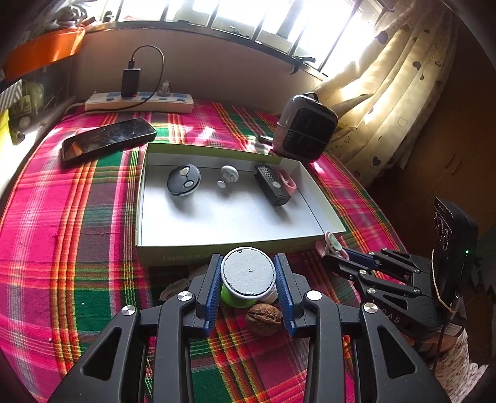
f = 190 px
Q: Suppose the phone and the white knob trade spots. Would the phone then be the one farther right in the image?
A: yes
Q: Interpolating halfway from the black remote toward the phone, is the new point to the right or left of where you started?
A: left
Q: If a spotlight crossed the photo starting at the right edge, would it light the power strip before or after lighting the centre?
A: after
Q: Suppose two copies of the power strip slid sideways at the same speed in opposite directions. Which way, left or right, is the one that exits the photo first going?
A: left
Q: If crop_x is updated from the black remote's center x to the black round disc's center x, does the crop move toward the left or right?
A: left
